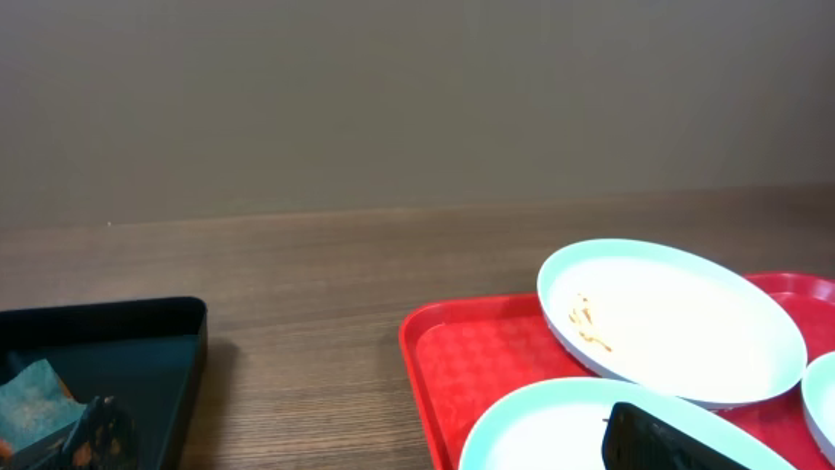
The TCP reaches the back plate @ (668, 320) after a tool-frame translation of 241 mm right, 137 mm down and 250 mm forward.
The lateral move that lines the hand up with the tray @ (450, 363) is 60 mm right.
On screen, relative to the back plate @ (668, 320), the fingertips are lower.
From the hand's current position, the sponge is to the left.
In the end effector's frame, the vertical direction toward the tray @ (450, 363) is down.
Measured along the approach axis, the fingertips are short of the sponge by 143 mm.
